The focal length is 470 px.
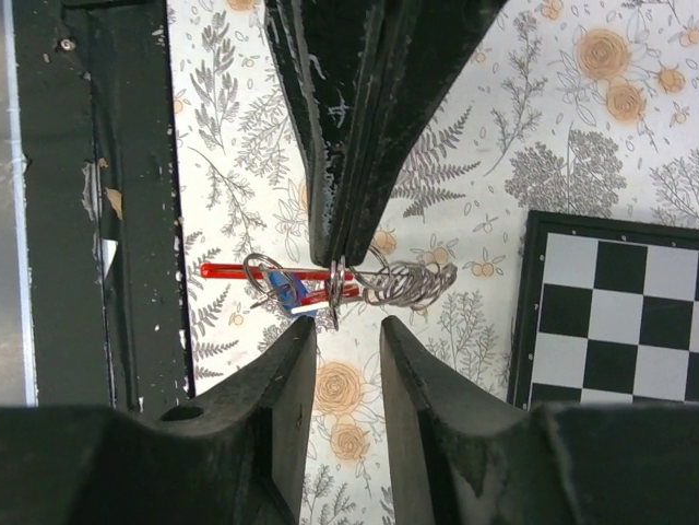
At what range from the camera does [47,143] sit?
36.9 centimetres

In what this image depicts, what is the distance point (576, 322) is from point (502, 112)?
165mm

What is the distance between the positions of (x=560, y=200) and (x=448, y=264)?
3.85 inches

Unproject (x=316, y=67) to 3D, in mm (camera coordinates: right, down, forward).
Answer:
(-7, -40, 98)

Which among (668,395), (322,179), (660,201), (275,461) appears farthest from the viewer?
(660,201)

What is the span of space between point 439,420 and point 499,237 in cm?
30.8

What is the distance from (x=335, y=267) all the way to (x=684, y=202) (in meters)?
0.338

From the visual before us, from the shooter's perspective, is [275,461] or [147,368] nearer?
[275,461]

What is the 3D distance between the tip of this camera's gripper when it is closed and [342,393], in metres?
0.222

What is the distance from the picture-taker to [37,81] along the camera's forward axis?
1.219 ft

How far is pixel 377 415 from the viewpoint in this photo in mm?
355

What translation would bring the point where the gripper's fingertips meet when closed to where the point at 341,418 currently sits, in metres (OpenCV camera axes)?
(-0.005, 0.098, 0.207)

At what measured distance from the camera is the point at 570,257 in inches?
13.18

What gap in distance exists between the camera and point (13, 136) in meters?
0.371

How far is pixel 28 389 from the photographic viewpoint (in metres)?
0.362

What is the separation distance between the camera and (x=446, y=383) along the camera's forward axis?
3.54 inches

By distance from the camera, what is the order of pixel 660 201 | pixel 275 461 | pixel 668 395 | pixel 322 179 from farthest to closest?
1. pixel 660 201
2. pixel 668 395
3. pixel 322 179
4. pixel 275 461

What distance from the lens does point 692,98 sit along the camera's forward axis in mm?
356

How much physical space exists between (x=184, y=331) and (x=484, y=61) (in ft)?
1.018

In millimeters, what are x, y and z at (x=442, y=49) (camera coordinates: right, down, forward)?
(19, -43, 97)

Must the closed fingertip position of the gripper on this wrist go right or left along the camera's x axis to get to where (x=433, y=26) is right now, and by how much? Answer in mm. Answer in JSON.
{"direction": "right", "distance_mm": 17}

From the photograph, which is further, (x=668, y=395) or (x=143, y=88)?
(x=143, y=88)

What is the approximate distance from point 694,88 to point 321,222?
1.225 feet

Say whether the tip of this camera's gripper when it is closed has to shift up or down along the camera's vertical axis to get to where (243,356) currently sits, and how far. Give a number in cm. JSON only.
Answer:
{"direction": "down", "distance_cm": 5.1}

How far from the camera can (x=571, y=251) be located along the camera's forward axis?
335 mm

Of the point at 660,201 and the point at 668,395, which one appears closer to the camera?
the point at 668,395

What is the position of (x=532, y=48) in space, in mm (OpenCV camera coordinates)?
(141, -164, 362)
